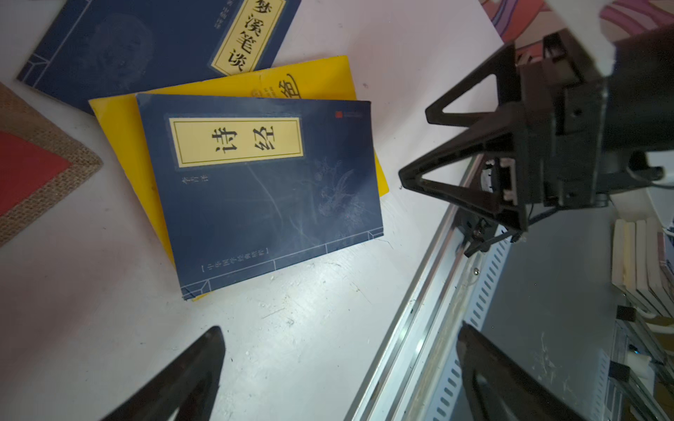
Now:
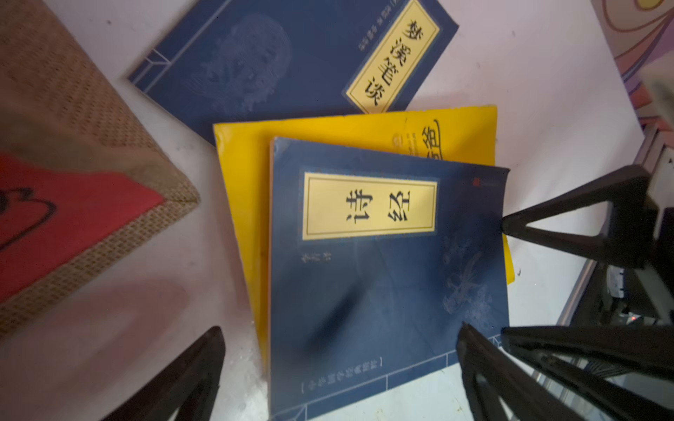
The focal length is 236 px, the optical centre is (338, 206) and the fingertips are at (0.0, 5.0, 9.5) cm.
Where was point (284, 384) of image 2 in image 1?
[187, 267]
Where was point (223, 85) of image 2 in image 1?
[100, 73]
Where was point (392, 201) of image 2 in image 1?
[257, 135]
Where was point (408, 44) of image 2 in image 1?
[260, 17]
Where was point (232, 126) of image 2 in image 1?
[106, 99]
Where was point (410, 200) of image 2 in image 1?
[274, 133]
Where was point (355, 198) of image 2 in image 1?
[220, 134]
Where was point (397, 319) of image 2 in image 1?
[276, 220]
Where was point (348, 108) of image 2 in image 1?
[215, 76]
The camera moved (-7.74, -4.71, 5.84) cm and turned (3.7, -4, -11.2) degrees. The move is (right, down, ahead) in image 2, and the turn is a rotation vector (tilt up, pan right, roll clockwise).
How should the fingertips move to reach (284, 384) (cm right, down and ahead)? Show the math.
Match in image 1: (187, 267)
Lens distortion: small
With the camera's turn undone = (187, 267) rotated by (-3.7, 4, 11.2) degrees = (197, 252)
Disparity in y = 252 - 384 = -132 px
Pixels from centre = 252 - 206 = 46 px
Depth = (focal length * move down - pixels from centre * move ahead) / disparity = (236 * (-4.71) - 46 * 5.84) / (-132) = (-1111.56 - 268.64) / (-132) = -1380.2 / (-132) = 10.5 cm
Right of the camera: about -2.4 cm
Down from the camera: about 7.4 cm
From the fingertips = (right, down, depth) - fingertips = (-2.4, 7.4, 10.5) - (0.0, 5.0, 9.5) = (-2.4, 2.4, 1.0) cm
Would the fingertips close on that exact spot? no
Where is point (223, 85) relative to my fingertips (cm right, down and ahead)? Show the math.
Match in image 1: (100, 73)
Lens distortion: small
With the camera's turn undone = (100, 73) rotated by (-3.7, 4, 11.2) degrees = (164, 62)
Disparity in x = 164 - 223 = -59 px
Pixels from centre = 164 - 338 = -174 px
Depth = (focal length * move right - pixels from centre * move ahead) / disparity = (236 * (-7.74) - (-174) * 5.84) / (-59) = (-1826.64 - (-1016.16)) / (-59) = -810.48 / (-59) = 13.7 cm
Right of the camera: about -6.7 cm
Down from the camera: about -6.6 cm
From the fingertips = (right, down, depth) - fingertips = (-6.7, -6.6, 13.7) - (0.0, 5.0, 9.5) = (-6.7, -11.6, 4.2) cm
Would the fingertips close on that exact spot? no
